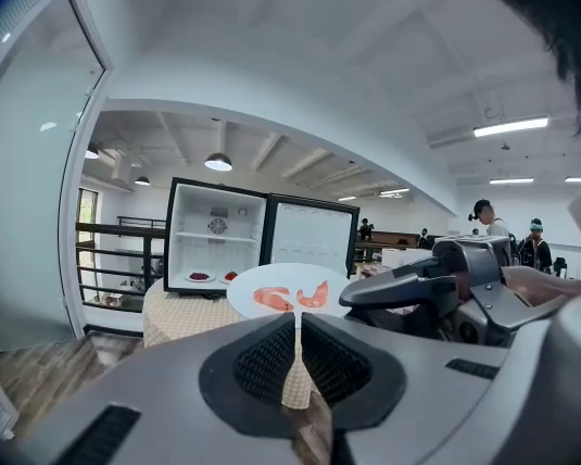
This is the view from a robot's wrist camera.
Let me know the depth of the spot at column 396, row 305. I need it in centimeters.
12.5 cm
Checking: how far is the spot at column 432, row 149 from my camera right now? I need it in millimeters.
2875 mm
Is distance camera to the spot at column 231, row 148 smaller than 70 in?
no
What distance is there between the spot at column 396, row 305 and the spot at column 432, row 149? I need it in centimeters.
473.7 cm
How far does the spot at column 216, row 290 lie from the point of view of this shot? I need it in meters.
0.651 m
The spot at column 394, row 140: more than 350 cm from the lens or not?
no
